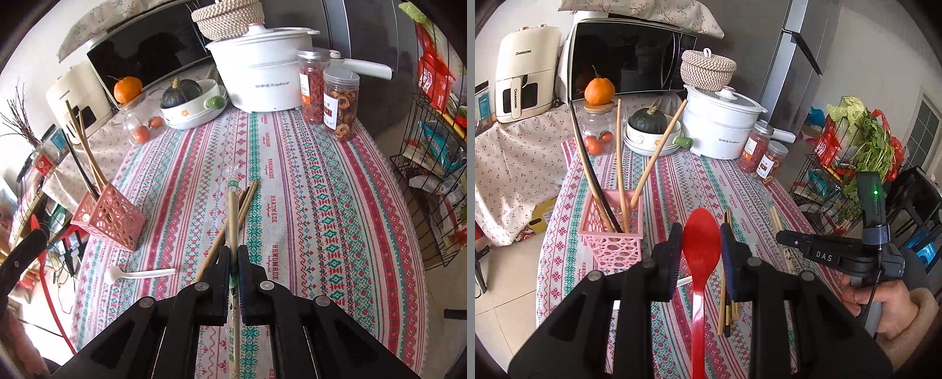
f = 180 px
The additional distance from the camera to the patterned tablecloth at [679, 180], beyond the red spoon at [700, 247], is 302 mm.
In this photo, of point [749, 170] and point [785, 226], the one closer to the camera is point [785, 226].
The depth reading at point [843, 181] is 387 mm.
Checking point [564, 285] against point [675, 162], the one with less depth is point [564, 285].
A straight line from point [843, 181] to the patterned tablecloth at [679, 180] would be 454 mm long.
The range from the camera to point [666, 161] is 466 mm.
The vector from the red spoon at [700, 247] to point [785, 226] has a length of 340 mm.
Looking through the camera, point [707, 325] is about 193 mm away.
